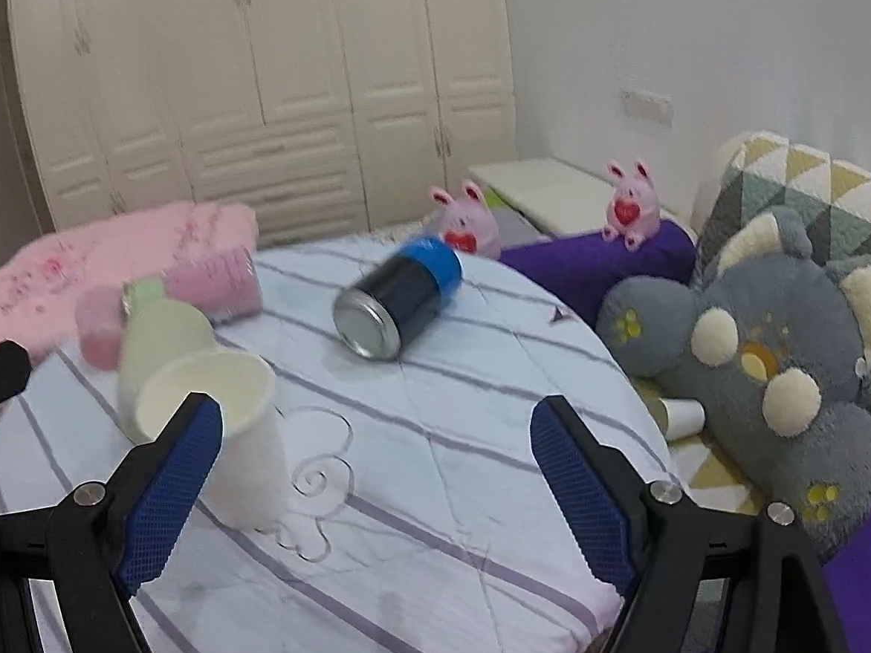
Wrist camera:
**Question:** If this photo were flipped top to bottom, which half would the white paper cup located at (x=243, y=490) appear in, right or left?
**Answer:** left

**Question:** Which thirds line would the white paper cup have to cross the centre of the frame to reach: right or left?
**Answer:** right

